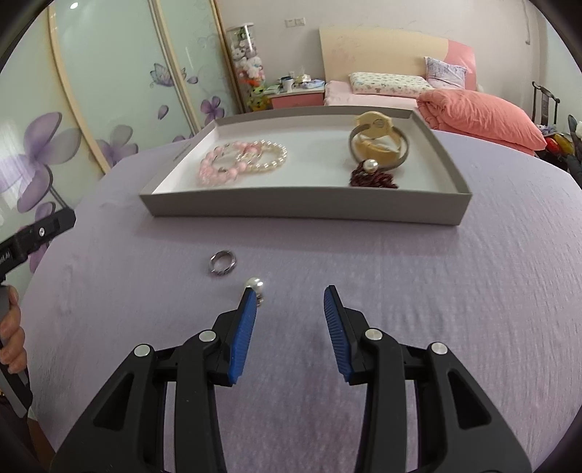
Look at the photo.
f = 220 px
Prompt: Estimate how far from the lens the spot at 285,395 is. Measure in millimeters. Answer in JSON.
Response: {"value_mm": 103}

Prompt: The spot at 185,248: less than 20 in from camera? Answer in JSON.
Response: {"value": true}

